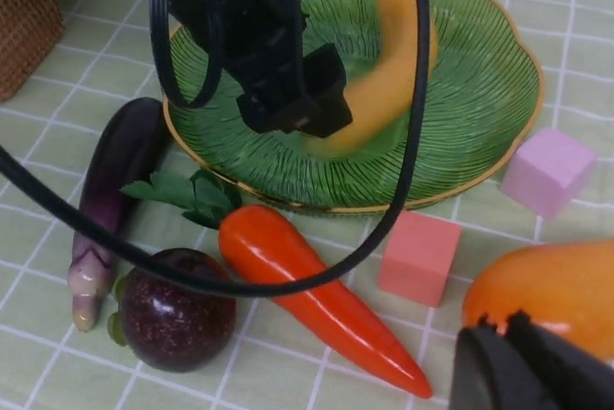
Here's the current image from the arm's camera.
Imagine showing someone this image flipped left-to-right; which object would they see farther right, the eggplant @ column 112, row 174 or the salmon cube @ column 420, row 257? -> The eggplant
Would taping a card over the left half of the image leave the round purple fruit @ column 176, row 310 mostly uncovered? -> No
Would someone who claims the eggplant @ column 112, row 174 lies right of the image centre be mistaken? -> Yes
Trimming a strip off just one side edge, which side, right or left, would you crop to cut out the orange mango @ column 571, row 296 but keep the round purple fruit @ column 176, row 310? -> Right
To centre the pink cube @ column 545, row 170, which direction would be productive to pan, right or left? -> Right
Treating the picture as a map oriented with south at the top, which is further south: the pink cube @ column 545, row 170 or the round purple fruit @ column 176, row 310? -> The pink cube
